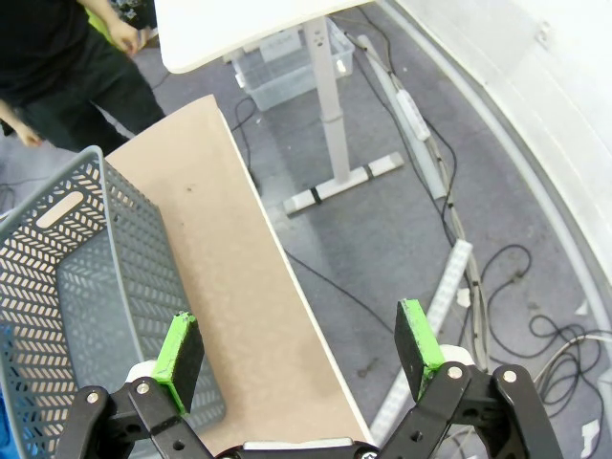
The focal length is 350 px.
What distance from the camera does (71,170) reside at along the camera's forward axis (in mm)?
310

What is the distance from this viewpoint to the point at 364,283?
1.244 metres

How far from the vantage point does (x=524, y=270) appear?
1.140 meters

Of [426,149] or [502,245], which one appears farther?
[426,149]

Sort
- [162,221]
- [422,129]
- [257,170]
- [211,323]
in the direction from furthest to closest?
[257,170] > [422,129] > [162,221] > [211,323]

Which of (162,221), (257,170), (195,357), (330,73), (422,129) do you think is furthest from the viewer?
(257,170)

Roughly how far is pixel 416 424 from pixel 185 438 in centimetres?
5.6

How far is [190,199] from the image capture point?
0.402 meters

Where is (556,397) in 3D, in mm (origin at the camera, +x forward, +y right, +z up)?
(960, 947, -598)

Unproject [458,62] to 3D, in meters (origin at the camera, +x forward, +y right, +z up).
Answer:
(1.395, 0.733, 0.842)

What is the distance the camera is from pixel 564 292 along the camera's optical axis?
1076 millimetres

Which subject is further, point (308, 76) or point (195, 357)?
point (308, 76)

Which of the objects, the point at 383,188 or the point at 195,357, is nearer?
the point at 195,357

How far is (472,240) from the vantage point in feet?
3.981

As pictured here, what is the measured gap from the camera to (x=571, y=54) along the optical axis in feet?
2.396

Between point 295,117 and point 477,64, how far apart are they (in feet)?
2.869

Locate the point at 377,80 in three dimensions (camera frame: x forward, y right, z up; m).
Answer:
(1.515, 0.344, 0.754)

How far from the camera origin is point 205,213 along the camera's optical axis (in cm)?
39.2

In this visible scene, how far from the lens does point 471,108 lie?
4.547 feet

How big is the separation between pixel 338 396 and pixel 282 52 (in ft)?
5.638

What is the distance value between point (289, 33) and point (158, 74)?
84.9cm

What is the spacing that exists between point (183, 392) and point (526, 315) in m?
1.331

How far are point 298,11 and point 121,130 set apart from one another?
1552mm
